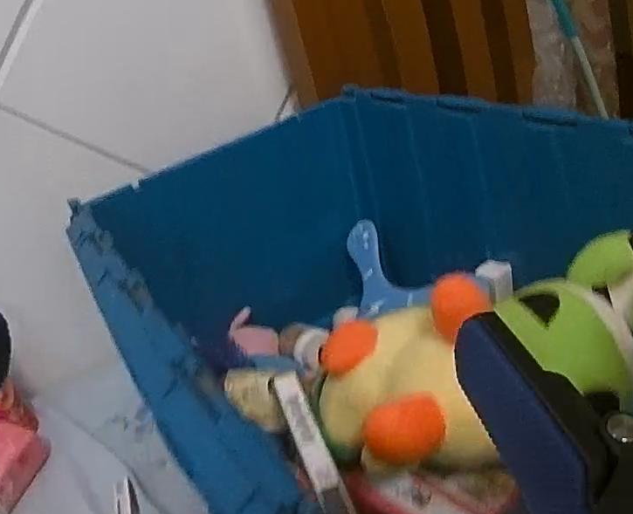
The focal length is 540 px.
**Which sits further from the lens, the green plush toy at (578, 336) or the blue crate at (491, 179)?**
the blue crate

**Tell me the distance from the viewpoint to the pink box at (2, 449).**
55.6 cm

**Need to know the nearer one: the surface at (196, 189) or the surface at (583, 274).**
the surface at (583, 274)

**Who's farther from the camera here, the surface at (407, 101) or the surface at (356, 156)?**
the surface at (356, 156)

